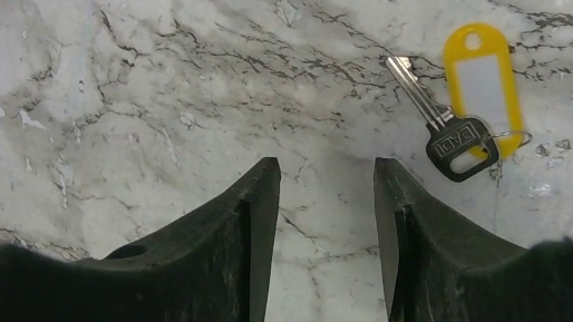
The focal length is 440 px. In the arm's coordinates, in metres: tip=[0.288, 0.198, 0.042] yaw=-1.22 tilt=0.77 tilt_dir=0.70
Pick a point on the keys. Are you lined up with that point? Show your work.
Keys: pixel (482, 93)
Where the gripper would land, going straight down: (350, 146)
Gap right in the picture ≈ 0.049 m
Gap up in the picture ≈ 0.023 m
Picture right, in the arm's axes = (cos(yaw), sin(yaw)) = (cos(-1.22), sin(-1.22)) = (0.344, -0.939)
Picture up, in the arm's axes = (-sin(yaw), cos(yaw)) = (0.939, 0.344)
Move = gap right × picture right + gap up × picture up = 0.049 × (0.344, -0.939) + 0.023 × (0.939, 0.344) = (0.038, -0.038) m
Goal = tip + move = (0.288, 0.198) + (0.038, -0.038) = (0.326, 0.160) m
Distance to move = √(0.038² + (-0.038)²) = 0.054 m
Lined up (within 0.02 m)? 0.054 ≥ 0.02, so no
